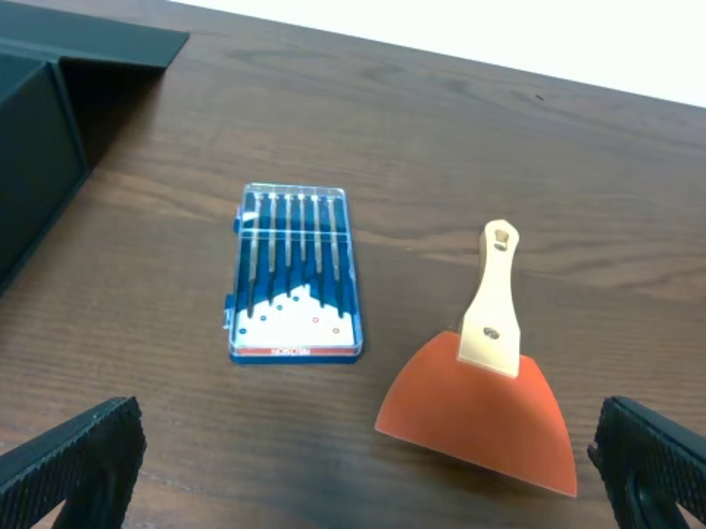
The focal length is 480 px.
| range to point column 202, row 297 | 27.8 centimetres |
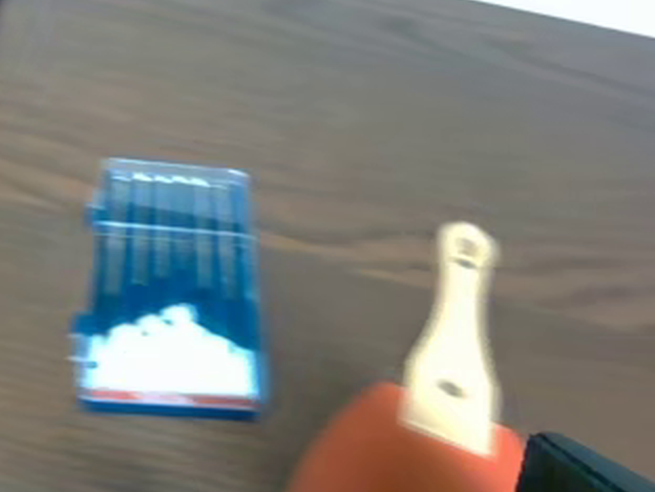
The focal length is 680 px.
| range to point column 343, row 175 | 38.8 centimetres |
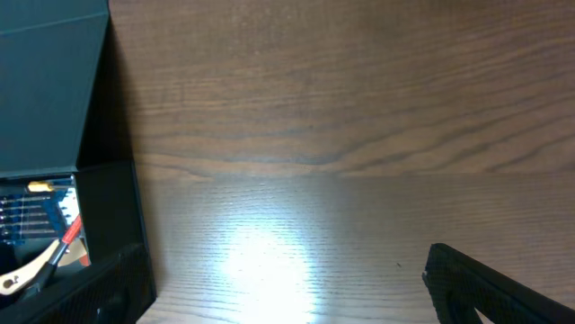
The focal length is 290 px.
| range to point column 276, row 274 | 33.6 centimetres |
